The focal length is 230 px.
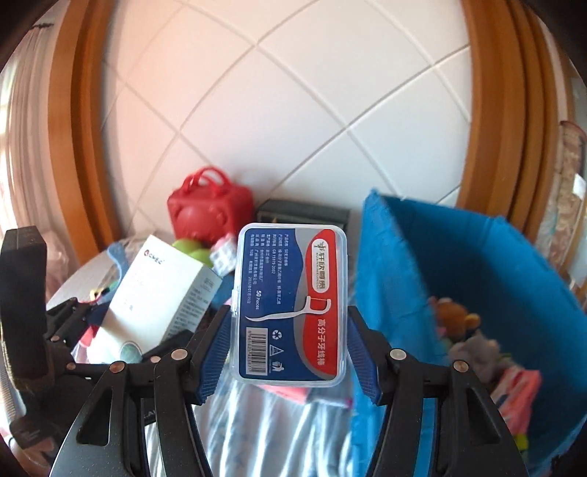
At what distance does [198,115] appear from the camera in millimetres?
644

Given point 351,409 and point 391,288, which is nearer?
point 391,288

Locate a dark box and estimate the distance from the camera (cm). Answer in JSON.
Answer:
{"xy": [305, 215], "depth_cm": 64.6}

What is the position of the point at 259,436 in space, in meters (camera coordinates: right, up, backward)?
(-0.049, -0.315, -0.286)

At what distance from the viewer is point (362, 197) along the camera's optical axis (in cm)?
73.3

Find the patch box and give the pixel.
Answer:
(158, 294)

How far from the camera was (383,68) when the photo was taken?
49.5cm

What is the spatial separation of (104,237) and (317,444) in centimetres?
116.1

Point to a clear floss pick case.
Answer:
[292, 305]

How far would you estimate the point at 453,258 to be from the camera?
1.606ft

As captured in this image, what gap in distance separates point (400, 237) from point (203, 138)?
721 millimetres

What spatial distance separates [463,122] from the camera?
1.702 feet

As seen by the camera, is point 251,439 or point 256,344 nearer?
point 256,344

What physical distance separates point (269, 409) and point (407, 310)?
12.17 inches

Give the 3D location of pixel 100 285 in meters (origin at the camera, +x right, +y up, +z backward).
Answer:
(-0.656, -0.120, -0.581)

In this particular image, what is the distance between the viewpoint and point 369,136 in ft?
2.050

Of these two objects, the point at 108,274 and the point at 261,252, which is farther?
the point at 108,274

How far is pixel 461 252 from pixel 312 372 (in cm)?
59.3

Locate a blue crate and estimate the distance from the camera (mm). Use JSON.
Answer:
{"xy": [459, 279], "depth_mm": 506}

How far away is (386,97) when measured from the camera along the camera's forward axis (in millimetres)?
547

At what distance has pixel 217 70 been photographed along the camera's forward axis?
0.553 m
